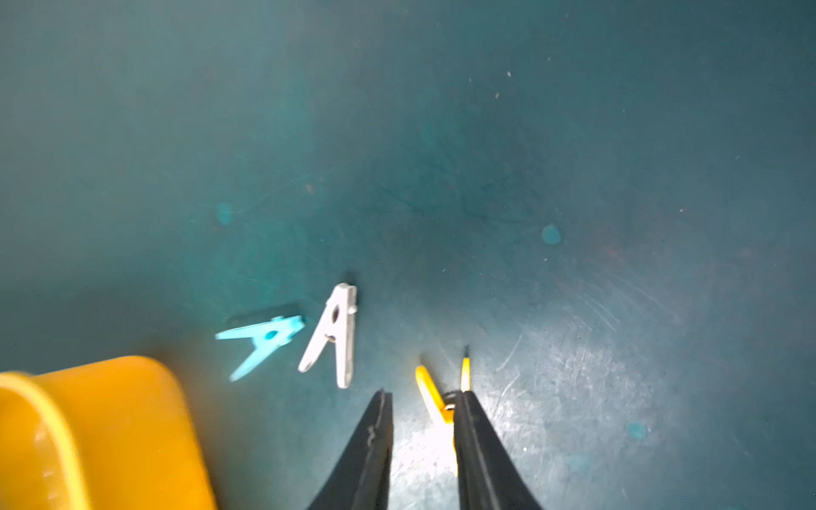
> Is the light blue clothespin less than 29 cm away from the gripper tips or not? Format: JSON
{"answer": true}
